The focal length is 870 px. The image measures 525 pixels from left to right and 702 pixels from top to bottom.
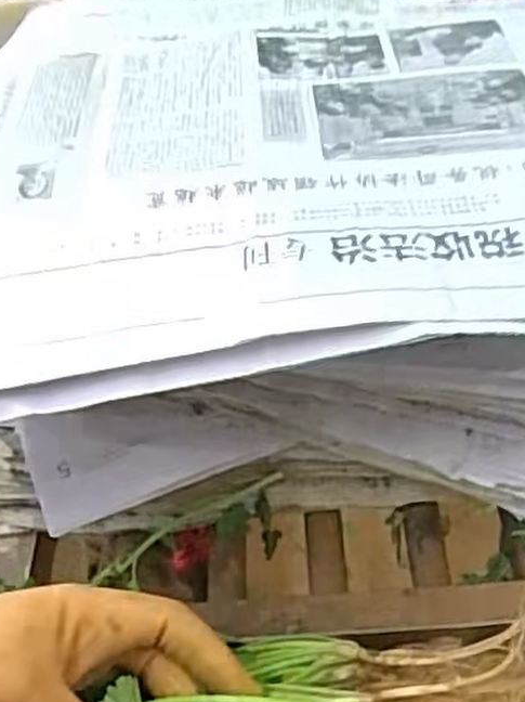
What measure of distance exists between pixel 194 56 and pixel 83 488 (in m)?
0.267

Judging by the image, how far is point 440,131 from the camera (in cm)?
46.2

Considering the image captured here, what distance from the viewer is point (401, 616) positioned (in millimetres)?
469

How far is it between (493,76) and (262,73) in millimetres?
133

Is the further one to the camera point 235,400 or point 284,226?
point 235,400

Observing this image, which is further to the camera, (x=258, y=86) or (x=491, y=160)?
(x=258, y=86)

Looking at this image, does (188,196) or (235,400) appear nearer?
(188,196)

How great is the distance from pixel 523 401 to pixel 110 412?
0.769ft

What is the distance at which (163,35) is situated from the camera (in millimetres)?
569

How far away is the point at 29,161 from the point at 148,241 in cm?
9.9

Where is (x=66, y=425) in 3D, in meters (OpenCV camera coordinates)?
(-0.114, 0.043, 0.511)

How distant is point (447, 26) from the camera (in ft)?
1.790

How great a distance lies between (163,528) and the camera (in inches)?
20.66

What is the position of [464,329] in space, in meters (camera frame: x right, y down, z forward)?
(0.086, -0.009, 0.366)

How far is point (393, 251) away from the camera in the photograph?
39.4 cm

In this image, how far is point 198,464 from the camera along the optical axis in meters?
0.492

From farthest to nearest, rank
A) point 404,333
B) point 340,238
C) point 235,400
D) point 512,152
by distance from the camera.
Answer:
1. point 235,400
2. point 512,152
3. point 340,238
4. point 404,333

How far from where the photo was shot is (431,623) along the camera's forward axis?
465mm

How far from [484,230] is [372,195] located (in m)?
0.057

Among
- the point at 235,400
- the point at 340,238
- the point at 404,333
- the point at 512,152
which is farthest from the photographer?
the point at 235,400

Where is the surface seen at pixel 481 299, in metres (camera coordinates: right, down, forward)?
(0.095, -0.022, 0.374)

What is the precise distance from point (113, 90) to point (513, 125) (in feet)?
0.782

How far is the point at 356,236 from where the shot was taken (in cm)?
39.9
